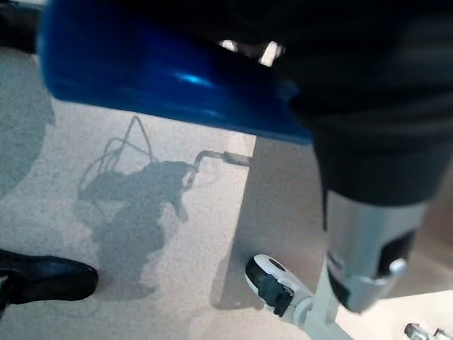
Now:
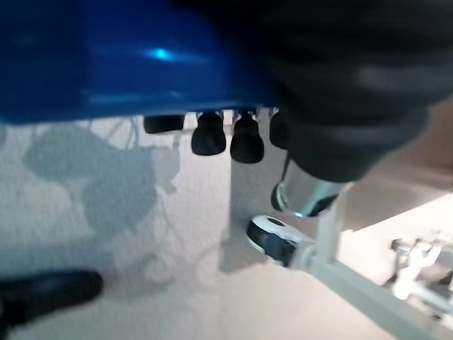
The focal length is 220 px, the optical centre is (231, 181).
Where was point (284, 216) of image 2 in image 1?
[290, 261]
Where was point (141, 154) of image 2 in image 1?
[164, 167]
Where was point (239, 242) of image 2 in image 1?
[236, 278]
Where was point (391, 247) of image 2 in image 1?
[405, 331]
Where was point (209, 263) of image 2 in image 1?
[202, 291]
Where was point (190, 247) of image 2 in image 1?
[186, 269]
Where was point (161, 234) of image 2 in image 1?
[162, 247]
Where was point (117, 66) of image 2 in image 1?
on the gripper
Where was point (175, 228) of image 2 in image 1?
[176, 245]
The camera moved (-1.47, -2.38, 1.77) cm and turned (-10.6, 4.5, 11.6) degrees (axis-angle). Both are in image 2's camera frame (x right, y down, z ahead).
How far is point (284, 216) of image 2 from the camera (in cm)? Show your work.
Match in image 1: (290, 261)
Lens distortion: small
With the camera's turn undone = (290, 261) rotated by (10.6, -4.5, -11.6) degrees = (280, 206)
Parallax in y = 206 − 216 = -10 px
Pixels from centre = 206 − 181 = 25 px
Depth = (focal length × move down − pixels from centre × move ahead) / parallax = (220 × (-2.38) − 25 × 1.77) / (-10) = (-523.6 − 44.25) / (-10) = -567.85 / (-10) = 56.8 cm
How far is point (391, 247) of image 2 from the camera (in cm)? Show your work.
Match in image 1: (405, 331)
Lens distortion: small
With the camera's turn undone = (405, 331) rotated by (10.6, -4.5, -11.6) degrees = (385, 242)
Parallax in x = 385 − 391 = -6 px, too small to triangulate
Depth ≈ 94.0 cm
